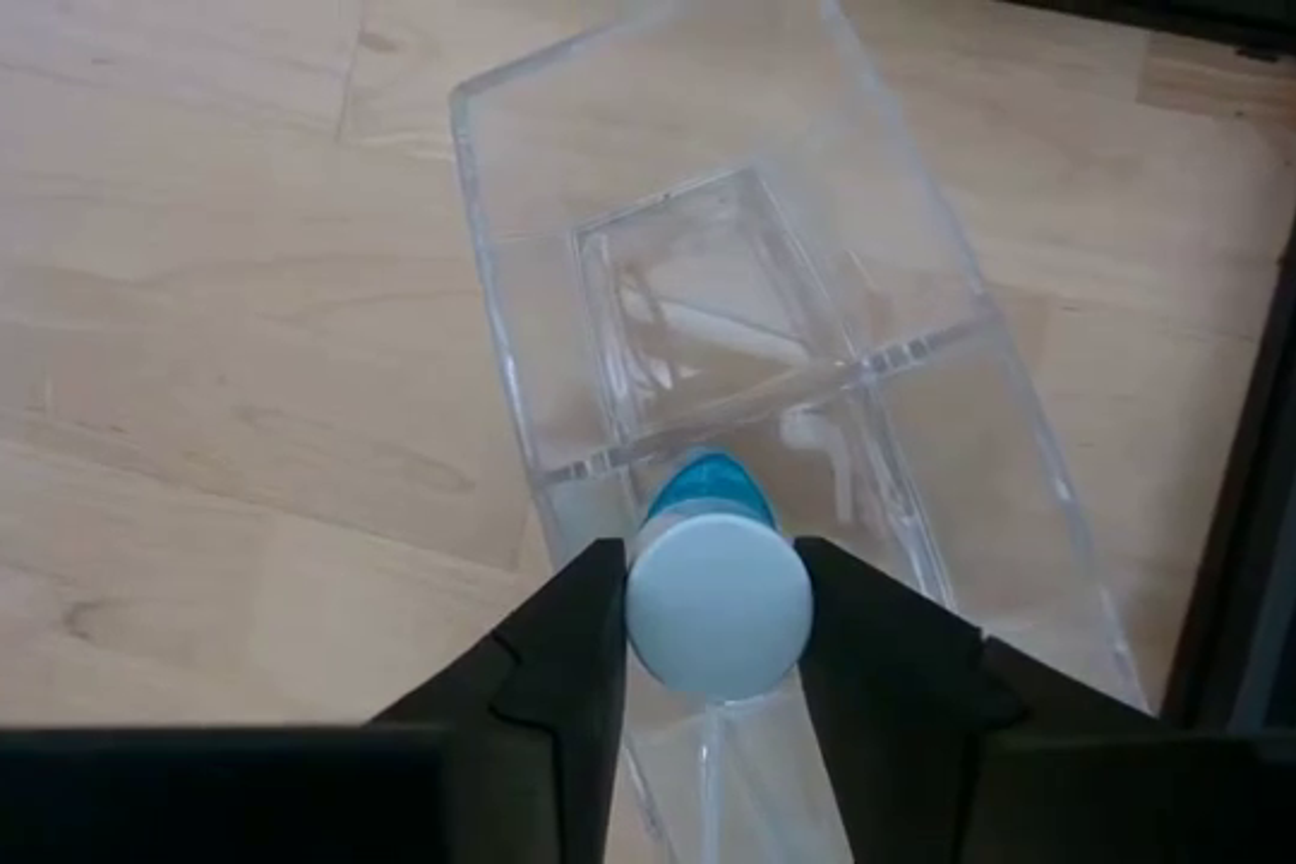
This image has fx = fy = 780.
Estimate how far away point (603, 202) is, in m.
0.171
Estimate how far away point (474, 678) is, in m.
0.066
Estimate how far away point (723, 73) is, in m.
0.167
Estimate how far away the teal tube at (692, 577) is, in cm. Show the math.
Physical size ≈ 2.1 cm
Edge pixels: (627, 577), (810, 577)
Size in pixels = 810 − 627 = 183 px
Distance = focal length × physical size ÷ size in pixels = 780 × 2.1 ÷ 183 = 9.0 cm
